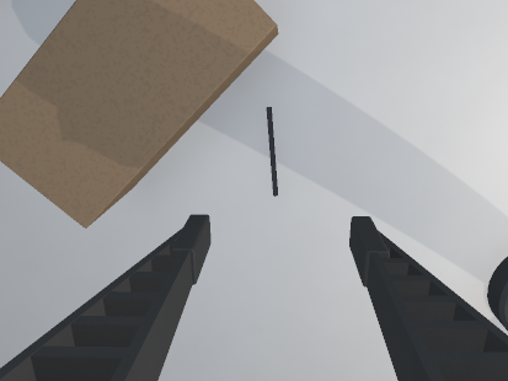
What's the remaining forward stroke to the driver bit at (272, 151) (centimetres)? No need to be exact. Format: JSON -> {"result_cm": 12}
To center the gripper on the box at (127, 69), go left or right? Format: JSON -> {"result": "left"}
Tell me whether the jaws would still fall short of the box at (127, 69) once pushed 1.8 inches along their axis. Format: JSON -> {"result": true}
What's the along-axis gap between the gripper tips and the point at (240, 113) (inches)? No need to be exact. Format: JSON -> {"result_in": 5}
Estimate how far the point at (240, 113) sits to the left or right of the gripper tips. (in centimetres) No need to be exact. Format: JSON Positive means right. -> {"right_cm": -3}
